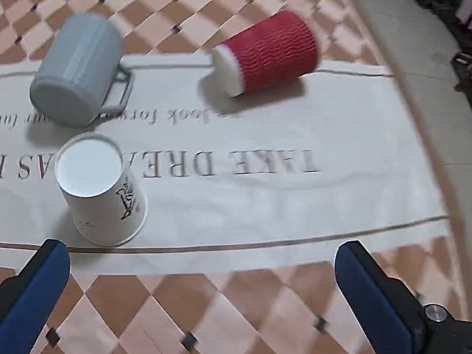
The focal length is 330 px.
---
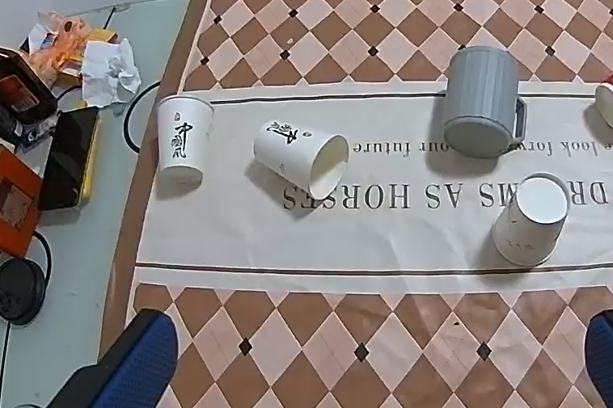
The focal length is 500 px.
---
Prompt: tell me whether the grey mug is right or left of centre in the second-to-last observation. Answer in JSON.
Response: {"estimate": "left"}

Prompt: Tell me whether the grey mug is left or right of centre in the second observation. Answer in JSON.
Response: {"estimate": "right"}

